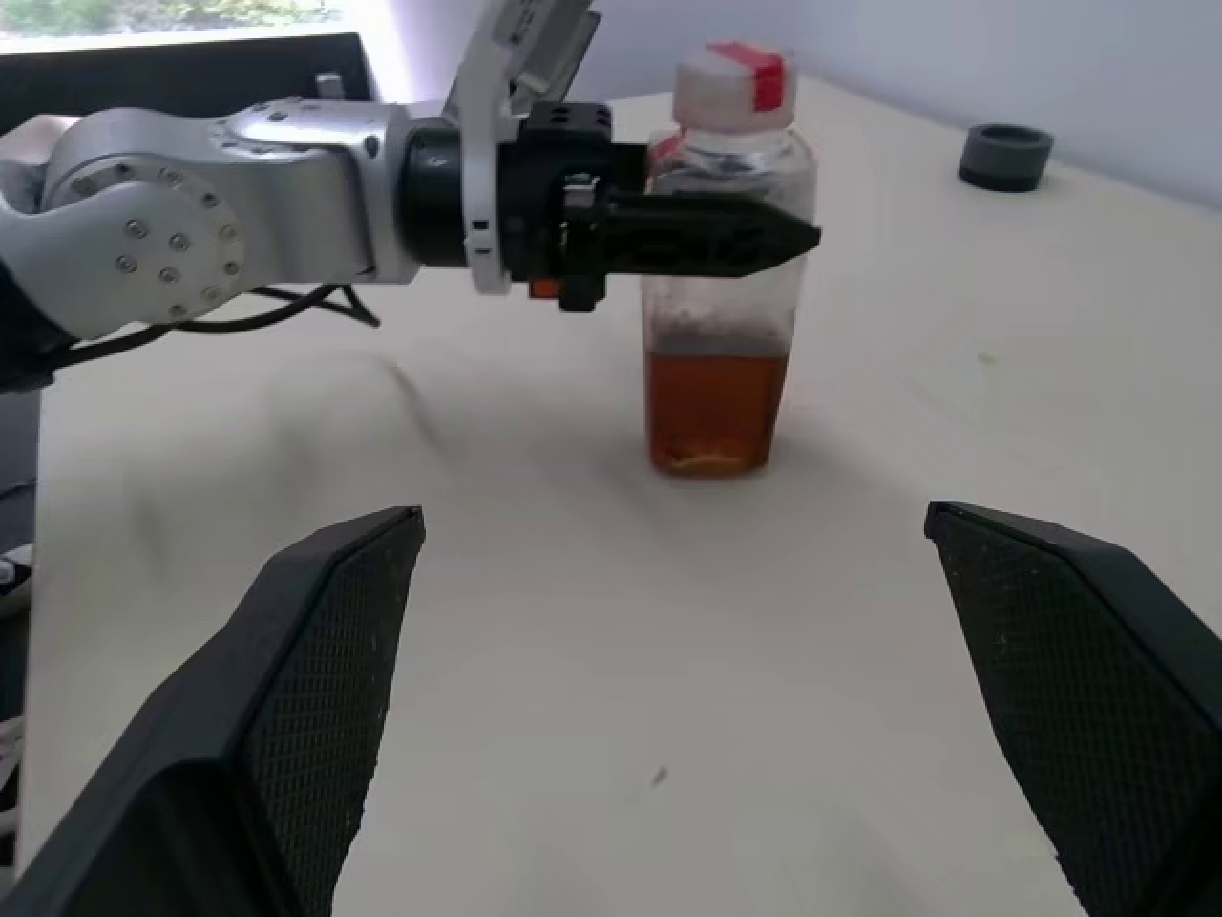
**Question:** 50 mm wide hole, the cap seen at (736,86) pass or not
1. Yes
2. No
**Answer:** 1.

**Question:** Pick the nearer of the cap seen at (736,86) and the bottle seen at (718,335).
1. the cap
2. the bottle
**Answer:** 1.

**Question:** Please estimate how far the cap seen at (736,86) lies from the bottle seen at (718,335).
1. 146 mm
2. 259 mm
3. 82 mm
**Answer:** 3.

